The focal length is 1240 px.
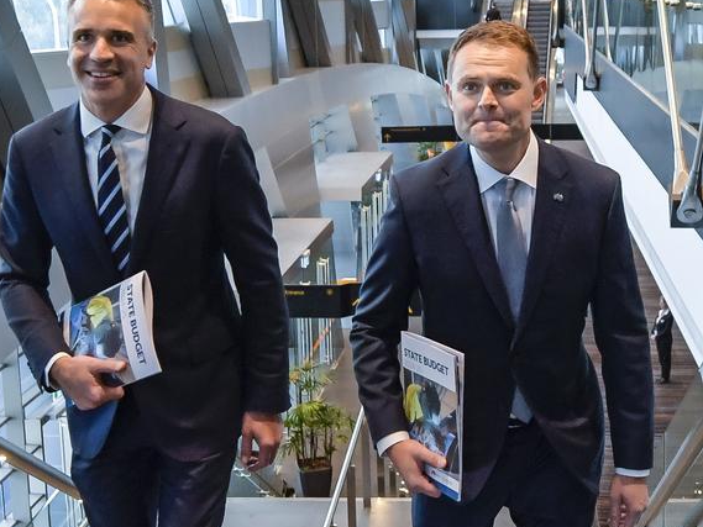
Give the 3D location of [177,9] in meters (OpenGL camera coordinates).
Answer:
(-2.34, 3.42, -16.57)

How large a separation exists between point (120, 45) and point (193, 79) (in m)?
14.5

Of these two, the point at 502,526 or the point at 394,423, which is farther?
the point at 502,526

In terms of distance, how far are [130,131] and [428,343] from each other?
79 cm

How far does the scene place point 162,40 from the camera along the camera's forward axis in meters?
14.2

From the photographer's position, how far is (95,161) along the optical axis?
268cm

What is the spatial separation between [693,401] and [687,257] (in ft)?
5.83

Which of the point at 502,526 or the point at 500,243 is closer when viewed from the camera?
the point at 500,243

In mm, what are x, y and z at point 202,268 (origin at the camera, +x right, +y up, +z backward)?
(-326, -11, -2693)

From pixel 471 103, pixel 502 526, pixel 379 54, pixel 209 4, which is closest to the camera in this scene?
pixel 471 103

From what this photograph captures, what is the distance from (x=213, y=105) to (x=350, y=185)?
628cm

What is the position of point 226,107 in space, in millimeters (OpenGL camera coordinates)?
(-1636, 2041, -16199)

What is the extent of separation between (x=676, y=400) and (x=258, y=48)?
29.6 feet

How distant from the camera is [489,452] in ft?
8.57

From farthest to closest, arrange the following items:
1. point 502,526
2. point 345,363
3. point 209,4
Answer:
point 345,363 > point 209,4 > point 502,526

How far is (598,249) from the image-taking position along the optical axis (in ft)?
8.49

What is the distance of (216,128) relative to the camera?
2682 millimetres

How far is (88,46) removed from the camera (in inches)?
100

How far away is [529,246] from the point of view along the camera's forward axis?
8.36ft

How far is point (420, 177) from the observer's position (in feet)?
8.59

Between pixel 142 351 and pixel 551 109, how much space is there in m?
21.7

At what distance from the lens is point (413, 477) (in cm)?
258

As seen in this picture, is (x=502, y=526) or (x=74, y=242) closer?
(x=74, y=242)
